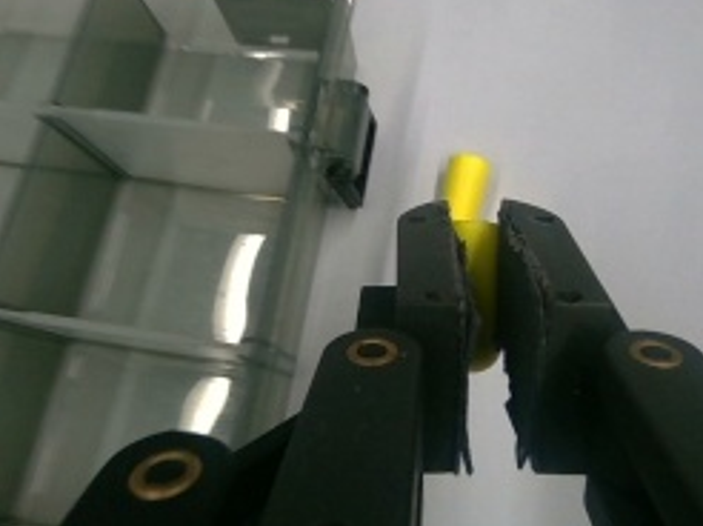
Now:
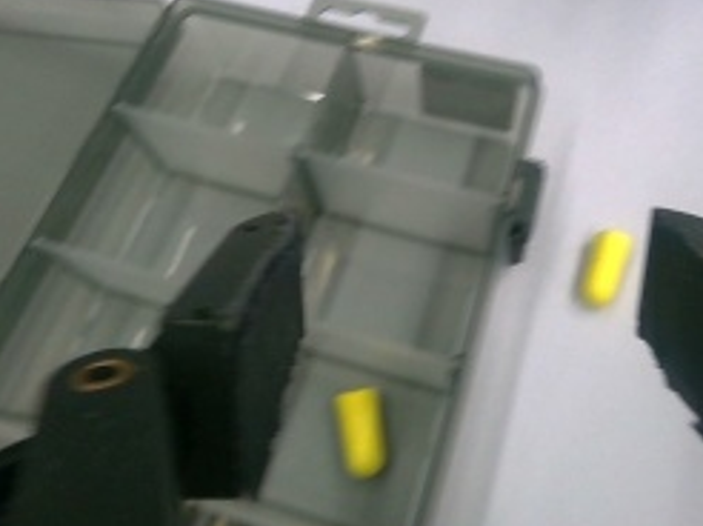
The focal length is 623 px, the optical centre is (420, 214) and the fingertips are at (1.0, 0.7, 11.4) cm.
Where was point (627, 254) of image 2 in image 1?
[485, 179]
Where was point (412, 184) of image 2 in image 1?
[202, 130]
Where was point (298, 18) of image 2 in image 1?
out of view
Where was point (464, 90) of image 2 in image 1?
[268, 6]
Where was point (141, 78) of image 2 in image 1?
out of view
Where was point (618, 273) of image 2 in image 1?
[476, 200]
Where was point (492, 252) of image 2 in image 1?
[296, 198]
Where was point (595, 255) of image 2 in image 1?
[451, 183]
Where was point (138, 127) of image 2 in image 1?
out of view
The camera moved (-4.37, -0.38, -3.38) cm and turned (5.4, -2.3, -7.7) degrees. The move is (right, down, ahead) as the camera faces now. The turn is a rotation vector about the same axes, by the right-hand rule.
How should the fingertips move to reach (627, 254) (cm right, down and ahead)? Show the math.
In image 1: (485, 179)
Lens distortion: small
Corrected for the turn = (485, 179) rotated by (-5.4, 2.3, 7.7) degrees = (511, 248)
Disparity in x = 511 - 627 = -116 px
Pixels from centre = 511 - 420 = 91 px
Depth = (focal length * move right - pixels from centre * move ahead) / disparity = (623 * (-4.37) - 91 * (-3.38)) / (-116) = (-2722.51 - (-307.58)) / (-116) = -2414.93 / (-116) = 20.8 cm
Right of the camera = (x - centre x) * depth / focal length = (627 - 420) * 20.8 / 623 = 6.9 cm
Down from the camera = (y - centre y) * depth / focal length = (254 - 214) * 20.8 / 623 = 1.3 cm
From the fingertips = (right, down, depth) - fingertips = (6.9, 1.3, 20.8) - (1.0, 0.7, 11.4) = (5.9, 0.6, 9.4) cm
If I closed now, would that point be between the fingertips? no
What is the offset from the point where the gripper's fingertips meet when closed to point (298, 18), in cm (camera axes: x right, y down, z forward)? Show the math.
In image 1: out of view, so can't triangulate
Depth ≈ 21.6 cm
Right of the camera = (x - centre x) * depth / focal length = (298 - 420) * 21.6 / 623 = -4.2 cm
Down from the camera = (y - centre y) * depth / focal length = (18 - 214) * 21.6 / 623 = -6.8 cm
From the fingertips = (right, down, depth) - fingertips = (-4.2, -6.8, 21.6) - (1.0, 0.7, 11.4) = (-5.2, -7.5, 10.2) cm
If I closed now, would that point be between the fingertips? no
